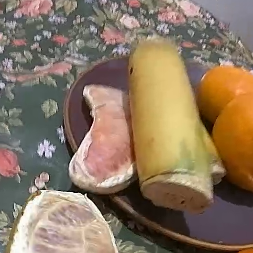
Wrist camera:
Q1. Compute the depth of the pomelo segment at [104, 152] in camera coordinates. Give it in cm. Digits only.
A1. 15.0

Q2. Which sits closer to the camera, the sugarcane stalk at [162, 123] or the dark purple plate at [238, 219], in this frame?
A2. sugarcane stalk

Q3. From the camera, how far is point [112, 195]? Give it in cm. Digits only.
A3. 15.0

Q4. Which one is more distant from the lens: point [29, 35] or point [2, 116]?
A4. point [29, 35]

